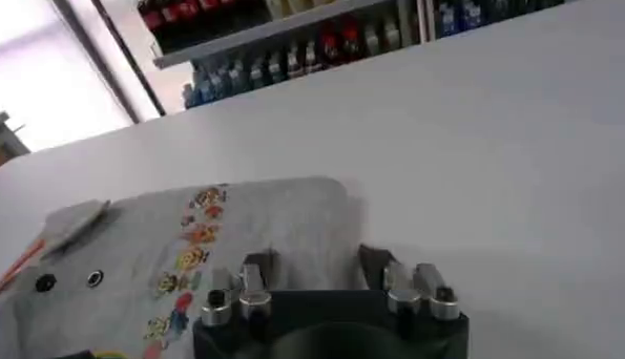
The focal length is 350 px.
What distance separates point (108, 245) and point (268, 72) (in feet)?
3.79

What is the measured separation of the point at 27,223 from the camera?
16.27 inches

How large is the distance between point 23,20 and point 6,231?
2102 mm

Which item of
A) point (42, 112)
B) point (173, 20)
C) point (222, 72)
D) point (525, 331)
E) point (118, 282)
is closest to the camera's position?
point (525, 331)

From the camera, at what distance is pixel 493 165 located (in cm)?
26.4

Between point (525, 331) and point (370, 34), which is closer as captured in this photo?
point (525, 331)

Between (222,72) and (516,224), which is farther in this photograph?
(222,72)

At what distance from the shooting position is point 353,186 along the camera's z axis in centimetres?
29.2

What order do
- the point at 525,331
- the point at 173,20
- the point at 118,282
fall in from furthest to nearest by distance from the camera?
1. the point at 173,20
2. the point at 118,282
3. the point at 525,331

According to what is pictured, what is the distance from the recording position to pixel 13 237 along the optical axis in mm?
395

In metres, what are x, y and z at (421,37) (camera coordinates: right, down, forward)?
(0.328, -0.426, 1.050)

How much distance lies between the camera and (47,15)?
185.1 cm

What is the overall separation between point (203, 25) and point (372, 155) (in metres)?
1.12

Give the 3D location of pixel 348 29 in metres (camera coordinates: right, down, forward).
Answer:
(0.126, -0.529, 1.239)

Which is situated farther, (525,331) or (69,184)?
(69,184)

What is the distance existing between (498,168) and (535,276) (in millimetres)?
96

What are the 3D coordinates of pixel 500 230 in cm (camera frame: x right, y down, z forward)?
(11.8, 3.2, 21.8)

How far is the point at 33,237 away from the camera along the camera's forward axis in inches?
15.04

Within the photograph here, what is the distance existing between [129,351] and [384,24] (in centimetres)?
133.7

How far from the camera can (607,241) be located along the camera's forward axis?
0.628ft

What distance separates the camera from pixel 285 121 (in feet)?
1.37

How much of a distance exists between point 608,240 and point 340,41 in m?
1.19

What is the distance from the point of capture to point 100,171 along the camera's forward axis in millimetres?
466
